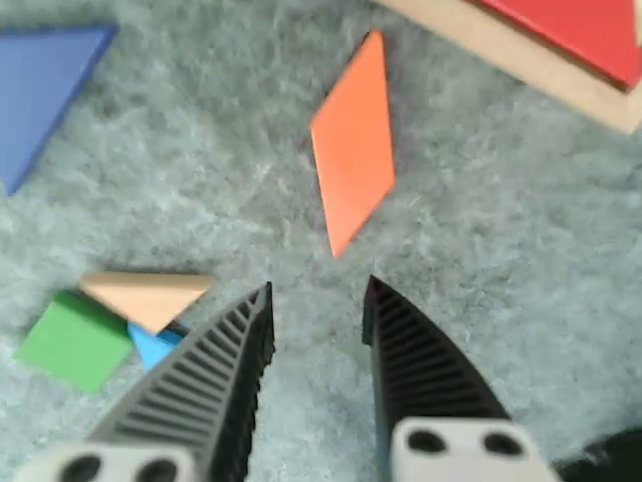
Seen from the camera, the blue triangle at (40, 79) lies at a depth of 5.4 in.
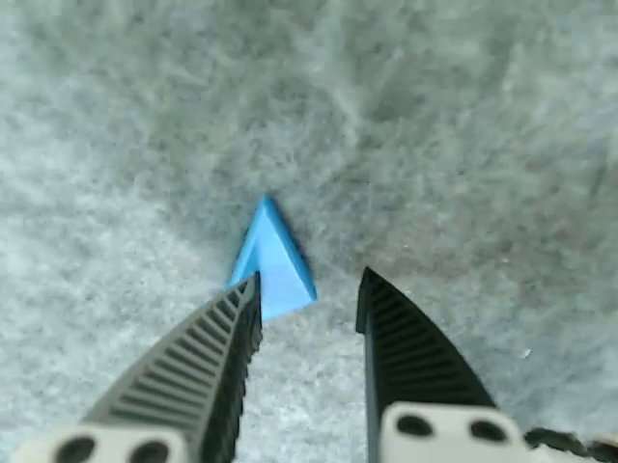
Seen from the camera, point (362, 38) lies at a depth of 3.7 in.
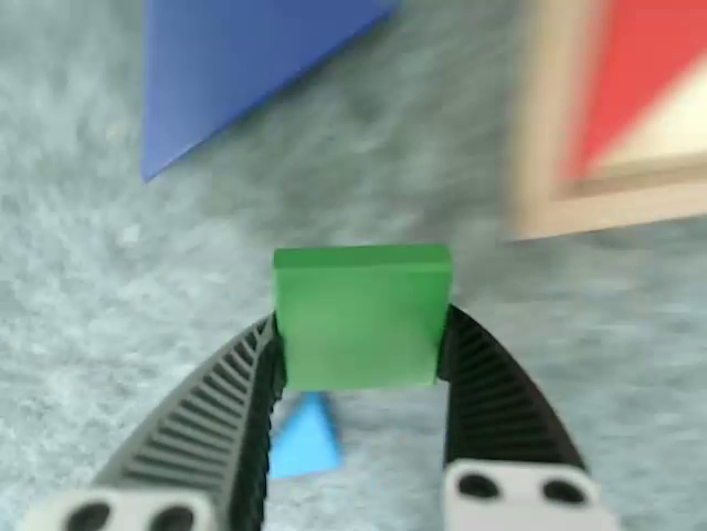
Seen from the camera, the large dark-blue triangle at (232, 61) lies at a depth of 4.1 in.
